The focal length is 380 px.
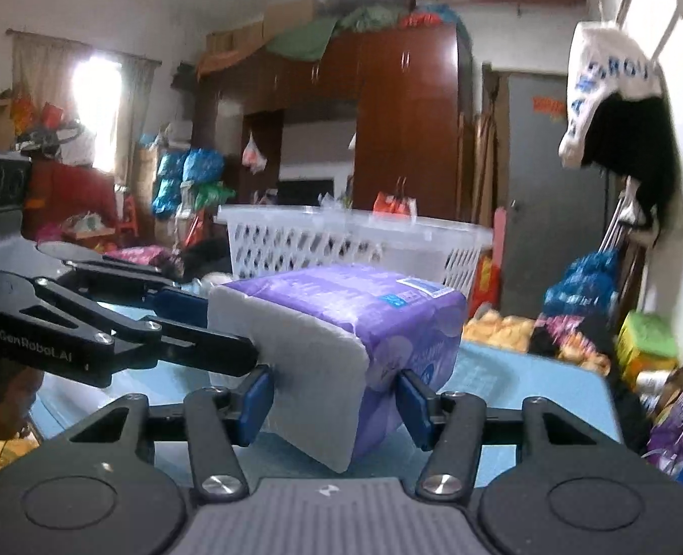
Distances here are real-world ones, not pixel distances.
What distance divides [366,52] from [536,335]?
2.440 meters

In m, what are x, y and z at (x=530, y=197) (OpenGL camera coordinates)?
(1.354, 0.579, -2.422)

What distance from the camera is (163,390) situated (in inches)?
9.86

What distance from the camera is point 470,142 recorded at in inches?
100.49

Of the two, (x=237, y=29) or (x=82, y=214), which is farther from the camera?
(x=237, y=29)

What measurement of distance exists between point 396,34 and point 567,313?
230.8 centimetres

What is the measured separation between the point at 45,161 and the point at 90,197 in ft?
1.792

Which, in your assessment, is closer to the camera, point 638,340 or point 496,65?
point 638,340

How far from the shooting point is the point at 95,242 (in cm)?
253.2

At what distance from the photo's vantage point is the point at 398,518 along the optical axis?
48mm

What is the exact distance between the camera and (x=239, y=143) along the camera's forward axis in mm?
3273

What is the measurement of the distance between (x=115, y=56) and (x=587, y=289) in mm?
4324

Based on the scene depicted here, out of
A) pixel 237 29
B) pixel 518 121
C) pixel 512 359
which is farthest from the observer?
pixel 237 29

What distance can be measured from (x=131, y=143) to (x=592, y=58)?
3.887 meters

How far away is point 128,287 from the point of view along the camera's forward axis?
0.650ft

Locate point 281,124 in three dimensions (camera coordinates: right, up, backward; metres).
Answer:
(-0.591, 1.526, -3.506)

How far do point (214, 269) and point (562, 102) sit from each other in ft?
8.436

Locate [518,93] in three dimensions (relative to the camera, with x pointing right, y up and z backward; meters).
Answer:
(1.314, 1.369, -2.336)

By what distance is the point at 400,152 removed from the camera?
254.3 cm

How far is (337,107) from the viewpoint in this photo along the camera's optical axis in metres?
2.894

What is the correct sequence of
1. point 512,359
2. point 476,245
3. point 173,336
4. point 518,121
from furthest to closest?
point 518,121 → point 512,359 → point 476,245 → point 173,336

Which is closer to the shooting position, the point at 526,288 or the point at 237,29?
the point at 526,288

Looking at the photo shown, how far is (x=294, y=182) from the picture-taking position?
3317 millimetres
